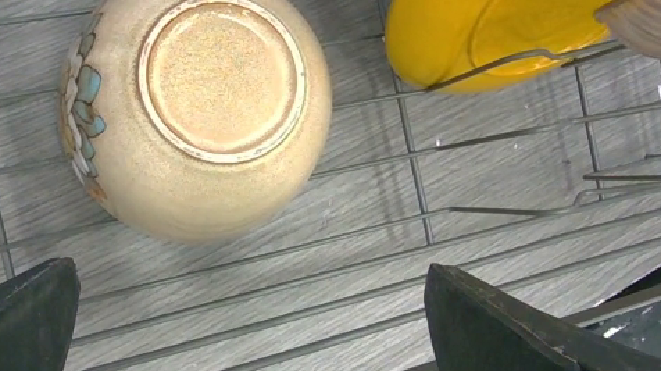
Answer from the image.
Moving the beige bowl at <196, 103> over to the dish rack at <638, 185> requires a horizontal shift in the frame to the right.
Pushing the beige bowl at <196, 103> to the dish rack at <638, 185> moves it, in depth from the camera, farther
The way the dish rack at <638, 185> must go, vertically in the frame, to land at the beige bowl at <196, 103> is up.
